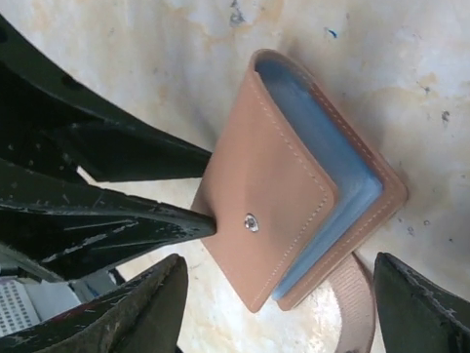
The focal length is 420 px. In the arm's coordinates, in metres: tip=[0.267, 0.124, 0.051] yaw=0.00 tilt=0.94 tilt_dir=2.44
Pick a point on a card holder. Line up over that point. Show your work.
Card holder: pixel (301, 190)
Spot straight below the gripper: (308, 249)
Error right in the picture ≈ 0.001 m
Error up in the picture ≈ 0.024 m
Picture right, in the arm's axes = (cos(yaw), sin(yaw)) = (cos(0.00), sin(0.00)) = (1.000, 0.000)
Picture up, in the arm's axes = (-sin(yaw), cos(yaw)) = (0.000, 1.000)
Move = error right · picture right + error up · picture up = 0.001 · (1.000, 0.000) + 0.024 · (0.000, 1.000) = (0.001, 0.024) m
New position = tip + move = (0.267, 0.124) + (0.001, 0.024) = (0.268, 0.148) m
Distance to move = √(0.001² + 0.024²) = 0.024 m
Already lined up (within 0.02 m)? 0.024 ≥ 0.02, so no
